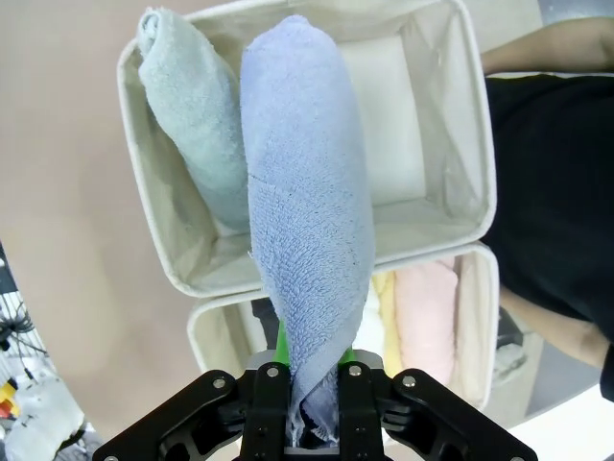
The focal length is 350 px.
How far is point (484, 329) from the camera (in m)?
0.32
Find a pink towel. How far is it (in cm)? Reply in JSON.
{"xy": [425, 288], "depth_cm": 35.0}
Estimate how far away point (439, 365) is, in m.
0.39
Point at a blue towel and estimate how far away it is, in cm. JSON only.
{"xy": [310, 202], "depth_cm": 12.7}
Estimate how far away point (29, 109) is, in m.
0.34
